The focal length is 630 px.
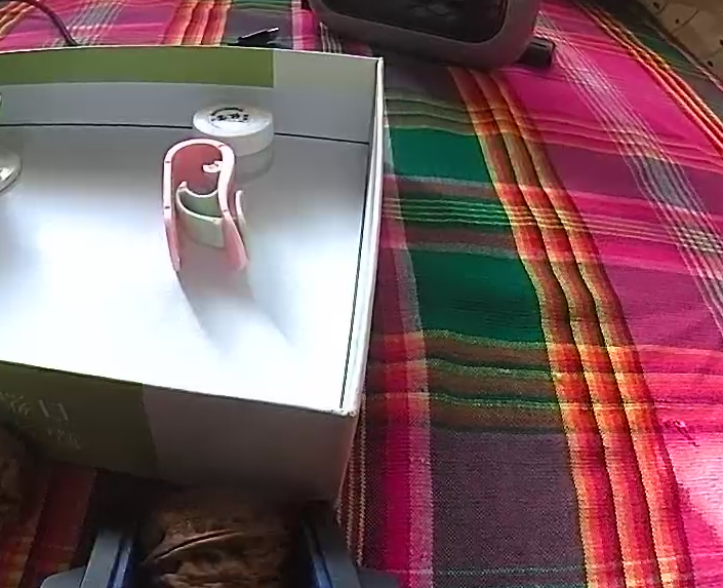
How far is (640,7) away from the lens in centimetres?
47.7

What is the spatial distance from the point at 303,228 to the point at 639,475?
0.388 ft

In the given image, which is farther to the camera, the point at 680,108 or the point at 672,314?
the point at 680,108

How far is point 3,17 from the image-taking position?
32.8cm

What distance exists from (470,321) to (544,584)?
7.4cm

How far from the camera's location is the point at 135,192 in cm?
19.7

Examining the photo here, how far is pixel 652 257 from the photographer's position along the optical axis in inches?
8.21

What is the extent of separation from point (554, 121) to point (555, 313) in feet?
0.42

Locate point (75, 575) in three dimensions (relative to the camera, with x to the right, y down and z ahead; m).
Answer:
(-0.043, 0.044, 0.084)

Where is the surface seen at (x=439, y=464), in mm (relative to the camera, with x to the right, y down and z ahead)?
(19, 38, 141)

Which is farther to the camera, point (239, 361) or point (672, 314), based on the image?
point (672, 314)

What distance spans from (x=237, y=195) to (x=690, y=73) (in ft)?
1.15

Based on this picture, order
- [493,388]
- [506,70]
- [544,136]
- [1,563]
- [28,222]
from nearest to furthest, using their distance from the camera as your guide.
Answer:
[1,563], [493,388], [28,222], [544,136], [506,70]

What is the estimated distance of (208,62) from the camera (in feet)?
0.69

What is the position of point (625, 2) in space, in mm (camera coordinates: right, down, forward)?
(242, -253, 478)

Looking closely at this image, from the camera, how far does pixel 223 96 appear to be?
0.714ft

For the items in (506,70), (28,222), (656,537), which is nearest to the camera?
(656,537)

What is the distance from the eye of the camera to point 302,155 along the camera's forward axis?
0.22 metres

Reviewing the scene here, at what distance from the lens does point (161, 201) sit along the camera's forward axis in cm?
19.5

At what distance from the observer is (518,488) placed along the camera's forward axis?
13.9cm

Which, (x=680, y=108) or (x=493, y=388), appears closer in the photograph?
(x=493, y=388)

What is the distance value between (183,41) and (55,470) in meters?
0.24

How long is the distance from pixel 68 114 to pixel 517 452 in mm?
200
